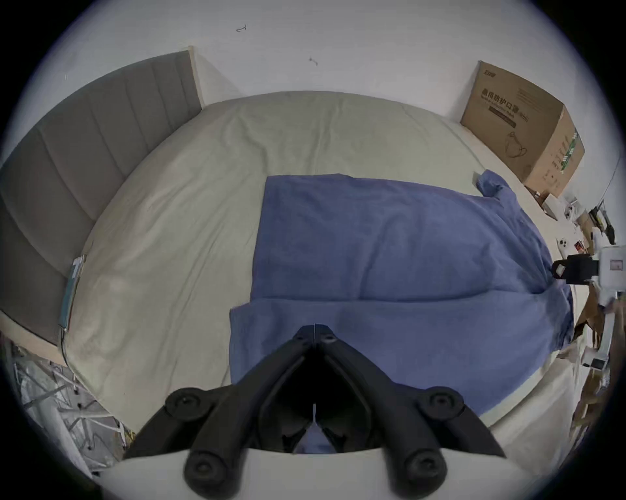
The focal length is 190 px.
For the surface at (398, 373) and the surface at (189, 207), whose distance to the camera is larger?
surface at (189, 207)
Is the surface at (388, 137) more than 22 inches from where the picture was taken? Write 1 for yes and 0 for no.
0
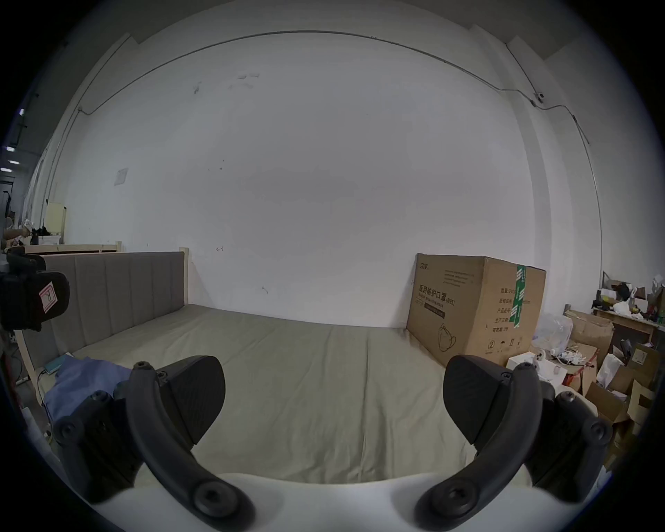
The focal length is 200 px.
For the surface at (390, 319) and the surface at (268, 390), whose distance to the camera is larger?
surface at (390, 319)
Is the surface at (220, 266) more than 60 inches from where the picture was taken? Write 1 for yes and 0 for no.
0
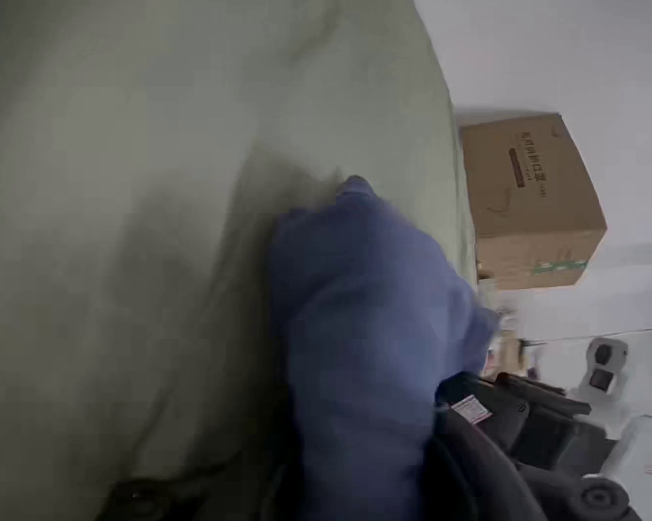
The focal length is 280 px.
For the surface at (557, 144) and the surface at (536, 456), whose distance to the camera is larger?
surface at (557, 144)
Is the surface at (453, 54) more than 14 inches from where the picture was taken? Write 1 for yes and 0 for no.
1
